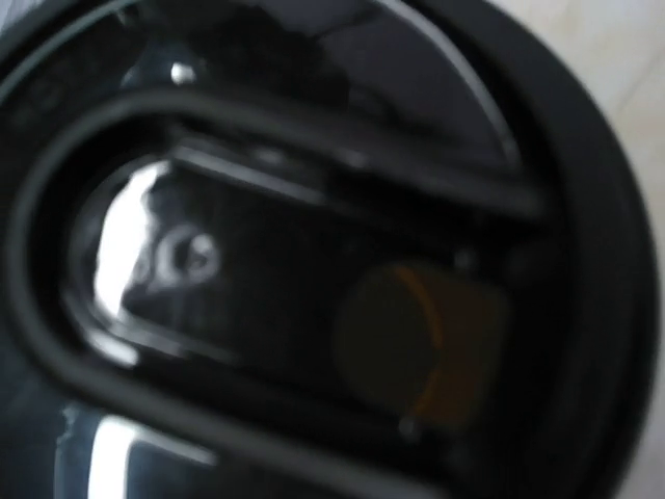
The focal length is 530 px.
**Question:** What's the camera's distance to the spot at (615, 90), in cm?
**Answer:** Close to 16.9cm.

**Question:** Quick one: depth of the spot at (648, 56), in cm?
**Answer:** It's about 17.1cm away.

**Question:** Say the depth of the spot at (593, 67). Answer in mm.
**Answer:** Maybe 172mm.

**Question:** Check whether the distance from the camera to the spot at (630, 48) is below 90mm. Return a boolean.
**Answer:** false

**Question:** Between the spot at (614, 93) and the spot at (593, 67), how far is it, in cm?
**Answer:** Roughly 1.2cm.

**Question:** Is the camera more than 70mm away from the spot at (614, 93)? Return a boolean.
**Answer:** true

